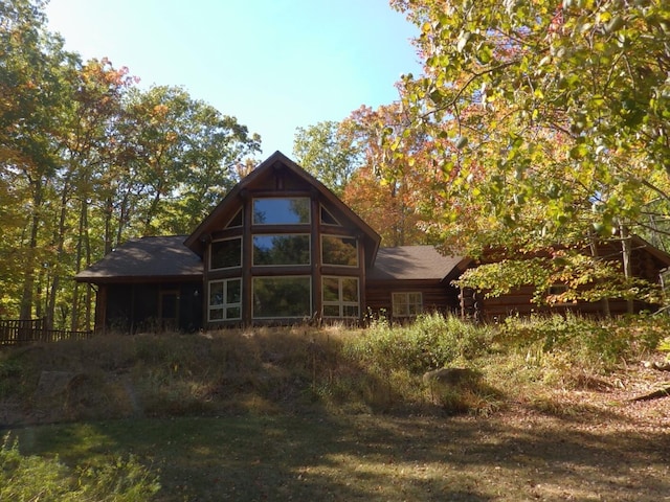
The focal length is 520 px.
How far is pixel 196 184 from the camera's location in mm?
37062

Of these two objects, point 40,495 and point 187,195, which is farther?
point 187,195

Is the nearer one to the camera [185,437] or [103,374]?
[185,437]

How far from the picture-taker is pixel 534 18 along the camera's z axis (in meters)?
5.43

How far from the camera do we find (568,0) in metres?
3.26

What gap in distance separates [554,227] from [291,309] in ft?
54.7

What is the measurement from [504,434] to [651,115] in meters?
6.80

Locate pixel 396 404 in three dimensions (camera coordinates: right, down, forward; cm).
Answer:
(135, 338, 1143)

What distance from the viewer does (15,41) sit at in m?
24.4

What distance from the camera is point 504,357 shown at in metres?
13.5

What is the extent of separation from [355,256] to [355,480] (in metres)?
14.9

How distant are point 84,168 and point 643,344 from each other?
29.9 meters

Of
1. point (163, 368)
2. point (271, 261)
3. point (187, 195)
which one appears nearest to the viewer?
point (163, 368)

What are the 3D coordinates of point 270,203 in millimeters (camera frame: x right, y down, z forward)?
(-2667, -1973, 21516)

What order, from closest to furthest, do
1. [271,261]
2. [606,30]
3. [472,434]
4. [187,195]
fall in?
1. [606,30]
2. [472,434]
3. [271,261]
4. [187,195]

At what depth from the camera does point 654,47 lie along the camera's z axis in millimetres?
4605

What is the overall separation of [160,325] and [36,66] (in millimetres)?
14740

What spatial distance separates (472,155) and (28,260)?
63.8ft

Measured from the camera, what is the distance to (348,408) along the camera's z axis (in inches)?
445

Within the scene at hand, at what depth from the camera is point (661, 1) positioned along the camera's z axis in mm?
3455

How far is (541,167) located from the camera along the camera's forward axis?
27.1 feet

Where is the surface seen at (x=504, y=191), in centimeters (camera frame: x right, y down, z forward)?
(192, -67, 589)

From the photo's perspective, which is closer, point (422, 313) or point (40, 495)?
point (40, 495)
